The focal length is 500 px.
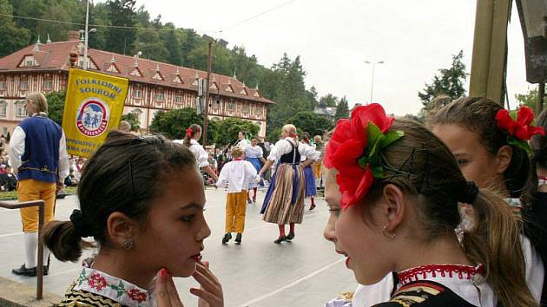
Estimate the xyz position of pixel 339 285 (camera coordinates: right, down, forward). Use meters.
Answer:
(0.77, 1.53, 5.76)

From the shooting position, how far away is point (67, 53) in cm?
5297

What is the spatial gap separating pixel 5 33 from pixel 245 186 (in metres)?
69.8

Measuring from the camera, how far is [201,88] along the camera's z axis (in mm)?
23547

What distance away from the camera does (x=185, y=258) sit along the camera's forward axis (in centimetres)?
167

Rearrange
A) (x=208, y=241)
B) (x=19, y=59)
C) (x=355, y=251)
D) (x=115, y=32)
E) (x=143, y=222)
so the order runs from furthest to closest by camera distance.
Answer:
(x=115, y=32), (x=19, y=59), (x=208, y=241), (x=143, y=222), (x=355, y=251)

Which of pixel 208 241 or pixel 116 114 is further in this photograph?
pixel 208 241

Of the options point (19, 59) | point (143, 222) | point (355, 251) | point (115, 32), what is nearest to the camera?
point (355, 251)

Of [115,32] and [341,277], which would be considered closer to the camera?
[341,277]

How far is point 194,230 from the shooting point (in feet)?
5.50

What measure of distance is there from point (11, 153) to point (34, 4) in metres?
79.4

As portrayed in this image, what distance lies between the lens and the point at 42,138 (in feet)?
17.6

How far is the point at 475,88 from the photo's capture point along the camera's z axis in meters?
3.24

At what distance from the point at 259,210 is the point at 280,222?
160 inches

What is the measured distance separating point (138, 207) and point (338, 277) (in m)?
4.89

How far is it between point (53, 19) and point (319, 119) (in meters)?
41.9

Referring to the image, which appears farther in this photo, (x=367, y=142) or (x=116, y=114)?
(x=116, y=114)

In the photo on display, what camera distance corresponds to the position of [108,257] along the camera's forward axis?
5.48 ft

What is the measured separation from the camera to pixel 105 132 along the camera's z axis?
5.96 metres

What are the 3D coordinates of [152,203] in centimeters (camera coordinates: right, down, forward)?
(-40, 17, 166)

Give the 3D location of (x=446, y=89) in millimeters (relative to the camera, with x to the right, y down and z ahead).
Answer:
(9719, -3581, 28047)

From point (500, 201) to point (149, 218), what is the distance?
3.53 ft

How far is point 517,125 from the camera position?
2.04 metres
